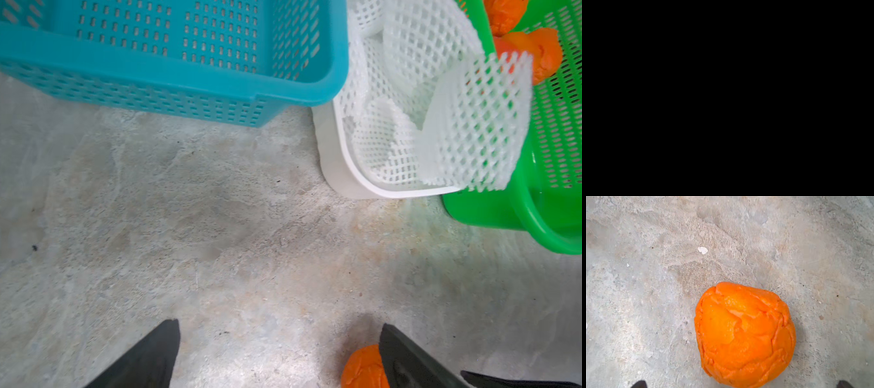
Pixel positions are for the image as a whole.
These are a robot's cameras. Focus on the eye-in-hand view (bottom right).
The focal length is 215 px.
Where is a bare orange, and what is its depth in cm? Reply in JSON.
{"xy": [744, 335], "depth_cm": 11.6}
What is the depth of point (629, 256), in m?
0.196
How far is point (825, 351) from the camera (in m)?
0.176
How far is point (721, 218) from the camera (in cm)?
21.5
